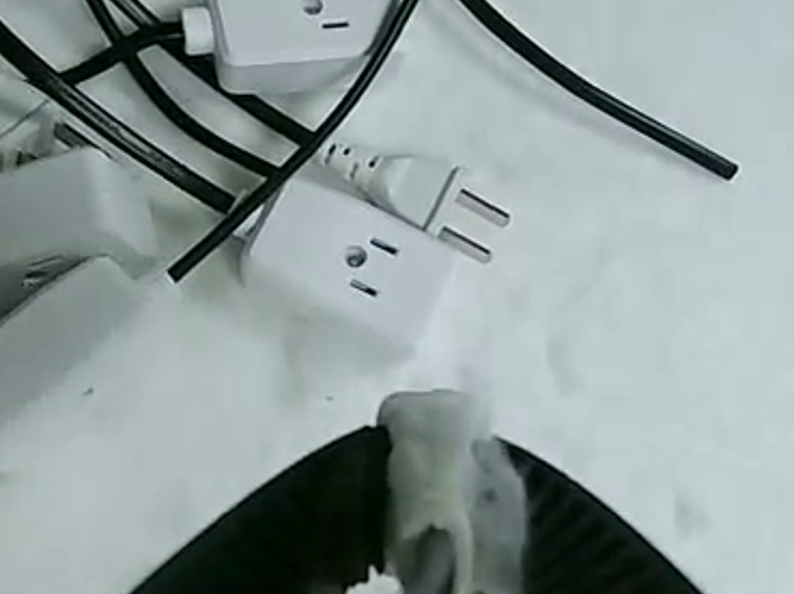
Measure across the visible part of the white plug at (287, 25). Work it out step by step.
Actual size ≈ 4.9 cm
Edges: (186, 32), (386, 19)
Size in pixels = √((386 - 186)² + (32 - 19)²) = 200 px
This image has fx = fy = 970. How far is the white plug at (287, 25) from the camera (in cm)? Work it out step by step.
Depth = focal length × actual size / size in pixels = 970 × 4.9 / 200 = 23.8 cm
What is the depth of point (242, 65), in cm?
23.6
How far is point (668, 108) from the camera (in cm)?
29.2
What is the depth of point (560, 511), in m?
0.12
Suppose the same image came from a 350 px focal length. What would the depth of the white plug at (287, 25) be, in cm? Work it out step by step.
Depth = focal length × actual size / size in pixels = 350 × 4.9 / 200 = 8.6 cm
